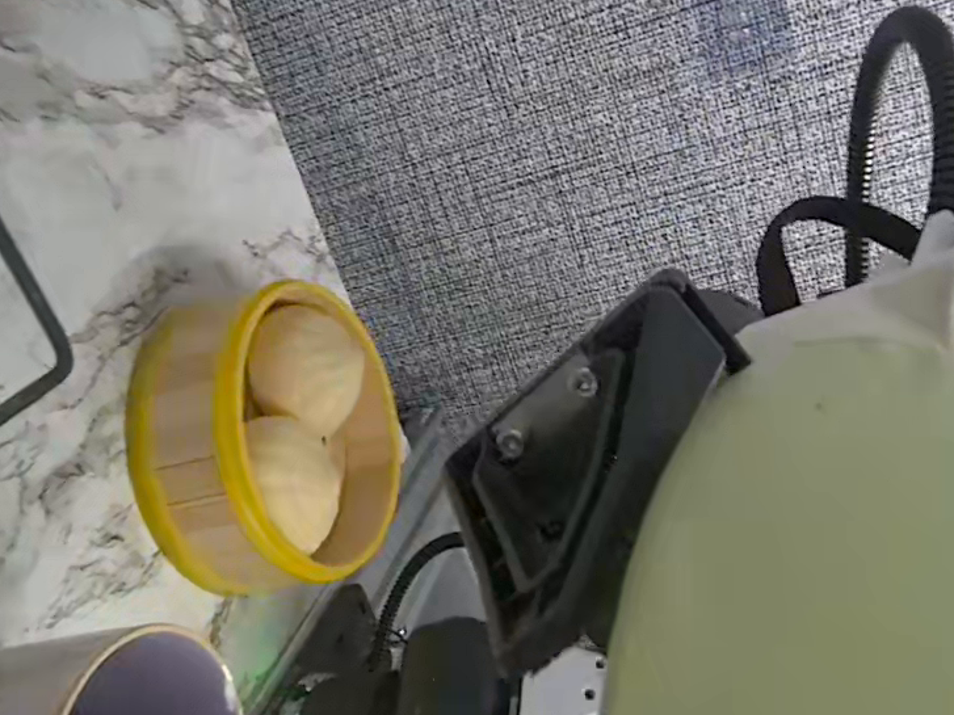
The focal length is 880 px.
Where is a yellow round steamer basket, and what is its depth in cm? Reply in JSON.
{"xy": [201, 505], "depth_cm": 43.6}
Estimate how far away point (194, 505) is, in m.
0.437
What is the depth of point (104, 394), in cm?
44.0
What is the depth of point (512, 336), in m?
0.742
